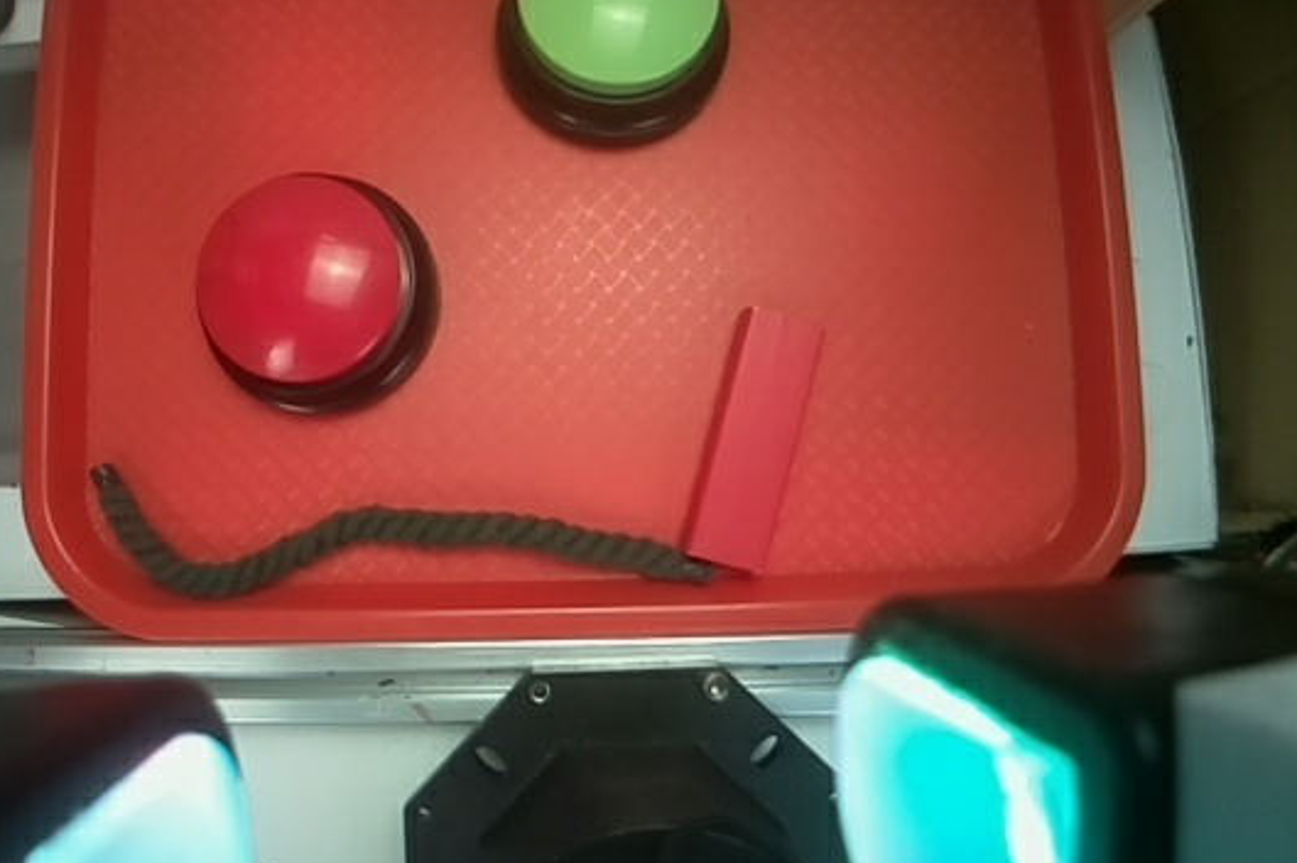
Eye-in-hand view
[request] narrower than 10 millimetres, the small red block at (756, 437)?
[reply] No.
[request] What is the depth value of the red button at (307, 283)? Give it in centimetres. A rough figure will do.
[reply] About 27 centimetres.
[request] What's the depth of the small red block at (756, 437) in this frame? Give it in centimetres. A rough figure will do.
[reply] Roughly 29 centimetres from the viewpoint.
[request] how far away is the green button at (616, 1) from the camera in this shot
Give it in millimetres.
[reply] I'd estimate 279 millimetres.
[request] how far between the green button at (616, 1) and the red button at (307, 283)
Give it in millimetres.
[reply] It comes to 146 millimetres.
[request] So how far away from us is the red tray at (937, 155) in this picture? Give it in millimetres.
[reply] It's roughly 311 millimetres from the lens.
